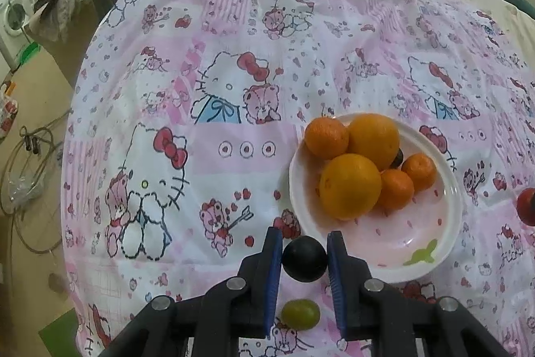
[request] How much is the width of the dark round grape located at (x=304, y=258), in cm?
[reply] ~2.3 centimetres
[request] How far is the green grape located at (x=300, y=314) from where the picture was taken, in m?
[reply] ~0.182 metres
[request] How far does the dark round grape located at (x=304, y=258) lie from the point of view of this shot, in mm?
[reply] ~112 millimetres
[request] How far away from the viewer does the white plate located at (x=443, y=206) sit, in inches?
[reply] ~10.1 inches
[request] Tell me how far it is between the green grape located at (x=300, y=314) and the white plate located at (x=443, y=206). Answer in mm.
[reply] ~196 millimetres
